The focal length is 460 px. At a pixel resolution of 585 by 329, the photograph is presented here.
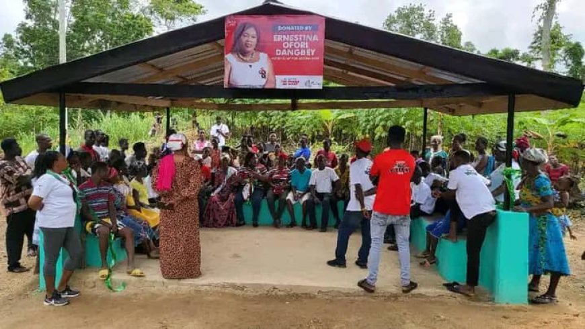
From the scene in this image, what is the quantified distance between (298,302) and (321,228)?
3.26m

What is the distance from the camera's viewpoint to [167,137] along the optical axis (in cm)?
880

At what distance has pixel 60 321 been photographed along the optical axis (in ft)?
13.9

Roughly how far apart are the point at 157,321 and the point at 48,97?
11.1 ft

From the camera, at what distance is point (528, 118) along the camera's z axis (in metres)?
13.5

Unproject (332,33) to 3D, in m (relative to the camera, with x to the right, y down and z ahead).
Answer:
(0.42, -1.38, 4.86)

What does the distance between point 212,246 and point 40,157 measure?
2.94 meters

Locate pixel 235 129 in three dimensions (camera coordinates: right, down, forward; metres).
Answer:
(-2.39, -1.48, 19.34)

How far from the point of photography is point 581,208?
11.0 metres

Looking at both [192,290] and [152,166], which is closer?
[192,290]

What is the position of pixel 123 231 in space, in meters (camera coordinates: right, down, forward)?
(-1.98, 0.78, 5.40)

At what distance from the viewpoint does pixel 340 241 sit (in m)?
5.73

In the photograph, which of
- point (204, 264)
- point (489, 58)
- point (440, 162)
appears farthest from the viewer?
point (440, 162)

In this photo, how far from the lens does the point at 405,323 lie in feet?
13.9

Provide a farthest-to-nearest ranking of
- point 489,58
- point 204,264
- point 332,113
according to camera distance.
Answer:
point 332,113 > point 204,264 > point 489,58

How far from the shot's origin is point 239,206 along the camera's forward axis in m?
8.30

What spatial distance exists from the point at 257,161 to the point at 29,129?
1622 cm

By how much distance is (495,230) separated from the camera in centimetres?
482

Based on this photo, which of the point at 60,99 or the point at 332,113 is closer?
the point at 60,99

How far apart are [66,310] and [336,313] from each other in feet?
8.69

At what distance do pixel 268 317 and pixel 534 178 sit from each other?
10.1 feet

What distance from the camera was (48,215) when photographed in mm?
4449

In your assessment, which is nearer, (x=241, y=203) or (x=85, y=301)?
(x=85, y=301)
